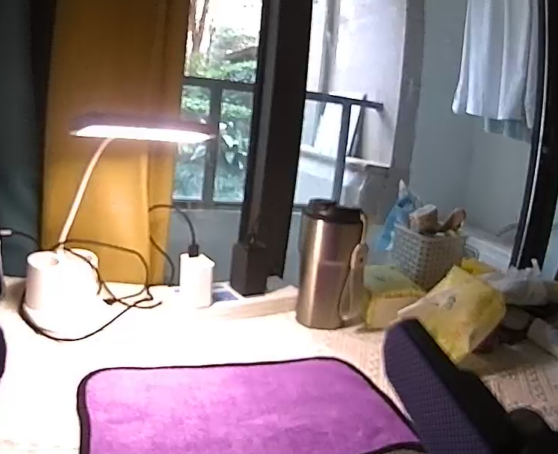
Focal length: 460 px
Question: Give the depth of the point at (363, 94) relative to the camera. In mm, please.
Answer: Its depth is about 2561 mm.

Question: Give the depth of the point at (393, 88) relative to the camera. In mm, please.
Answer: Its depth is about 2416 mm.

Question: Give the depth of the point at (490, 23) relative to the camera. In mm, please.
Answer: Its depth is about 1788 mm.

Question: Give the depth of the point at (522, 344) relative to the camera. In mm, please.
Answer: Its depth is about 580 mm.

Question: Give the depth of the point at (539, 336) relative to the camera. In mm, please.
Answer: Its depth is about 570 mm.

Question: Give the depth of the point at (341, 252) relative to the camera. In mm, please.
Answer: Its depth is about 575 mm.

